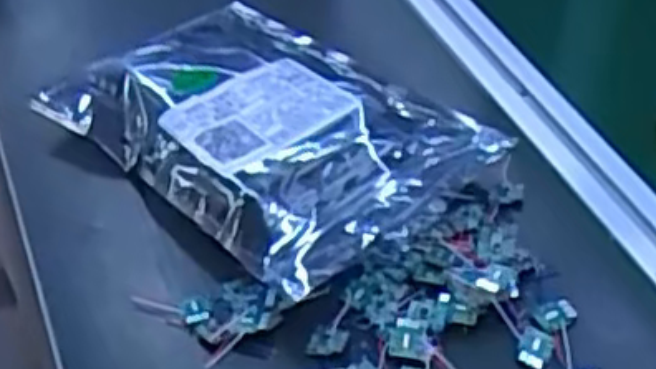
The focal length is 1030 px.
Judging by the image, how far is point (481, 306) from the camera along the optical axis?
0.53 m

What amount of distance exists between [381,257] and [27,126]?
26.3 cm

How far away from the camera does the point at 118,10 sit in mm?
1285

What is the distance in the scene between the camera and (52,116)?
650 millimetres

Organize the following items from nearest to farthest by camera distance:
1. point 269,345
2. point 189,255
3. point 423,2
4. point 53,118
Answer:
1. point 269,345
2. point 189,255
3. point 53,118
4. point 423,2

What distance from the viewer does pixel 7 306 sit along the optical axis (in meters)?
1.54

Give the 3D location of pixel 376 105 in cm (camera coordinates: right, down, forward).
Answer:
(3.0, -4.9, 63.9)

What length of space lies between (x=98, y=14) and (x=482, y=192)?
84.7 cm

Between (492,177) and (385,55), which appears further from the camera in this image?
(385,55)

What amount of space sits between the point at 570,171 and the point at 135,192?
0.26m

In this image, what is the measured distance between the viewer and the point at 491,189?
23.53 inches

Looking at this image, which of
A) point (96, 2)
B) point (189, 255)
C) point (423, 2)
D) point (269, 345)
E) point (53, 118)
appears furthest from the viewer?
point (96, 2)

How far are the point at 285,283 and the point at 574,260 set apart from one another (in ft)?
0.53

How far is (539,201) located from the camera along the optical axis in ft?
1.95

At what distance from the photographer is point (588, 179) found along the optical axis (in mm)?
615

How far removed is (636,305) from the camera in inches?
20.93

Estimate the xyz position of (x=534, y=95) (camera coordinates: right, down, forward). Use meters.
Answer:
(0.138, -0.060, 0.683)

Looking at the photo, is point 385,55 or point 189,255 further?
point 385,55

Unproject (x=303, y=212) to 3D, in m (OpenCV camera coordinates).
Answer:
(-0.013, 0.015, 0.569)

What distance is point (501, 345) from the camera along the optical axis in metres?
0.52

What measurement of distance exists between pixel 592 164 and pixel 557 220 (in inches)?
2.31

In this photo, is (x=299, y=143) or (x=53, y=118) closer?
(x=299, y=143)

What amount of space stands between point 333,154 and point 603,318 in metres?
0.17
